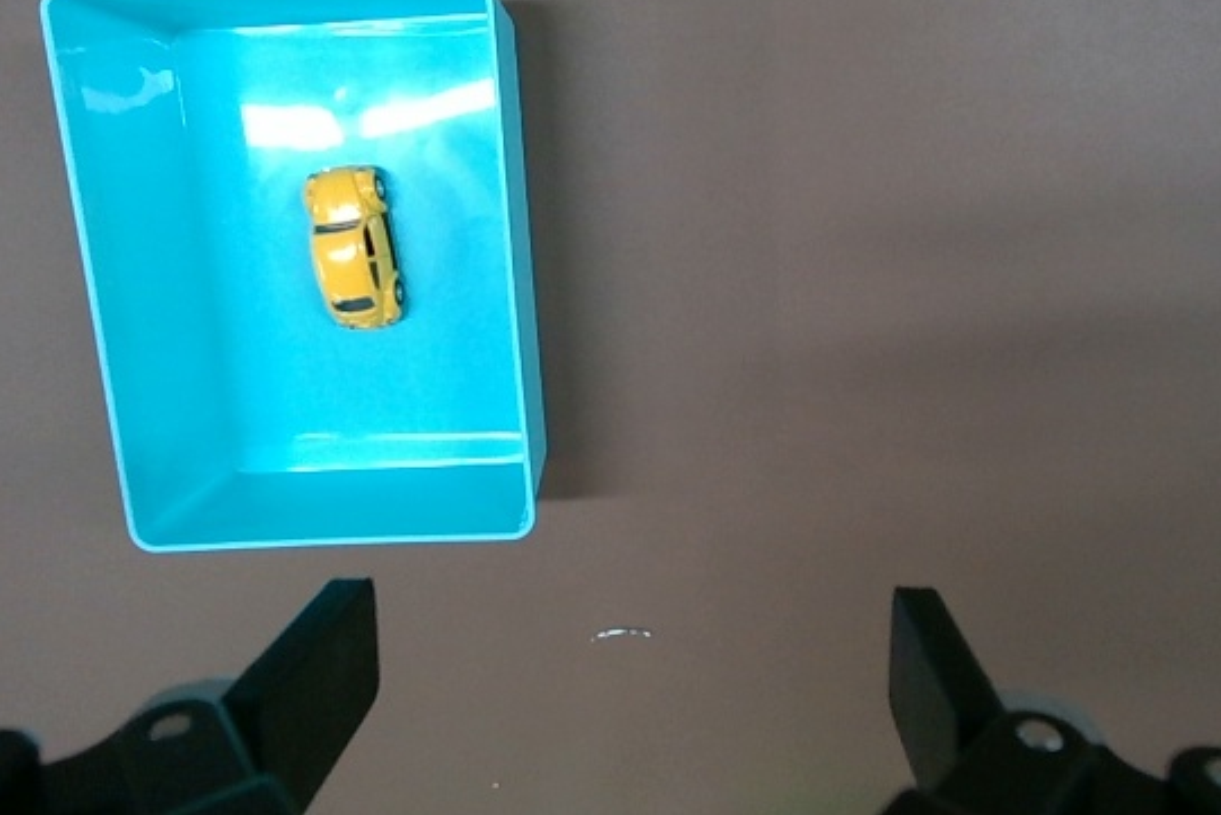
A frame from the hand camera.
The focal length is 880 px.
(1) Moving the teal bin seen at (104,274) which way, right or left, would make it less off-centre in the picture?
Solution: right
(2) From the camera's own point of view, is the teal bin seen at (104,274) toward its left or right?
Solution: left
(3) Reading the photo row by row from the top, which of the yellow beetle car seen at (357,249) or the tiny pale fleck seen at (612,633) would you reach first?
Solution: the yellow beetle car
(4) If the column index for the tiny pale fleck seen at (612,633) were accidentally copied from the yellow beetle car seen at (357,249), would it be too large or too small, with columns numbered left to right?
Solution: too small
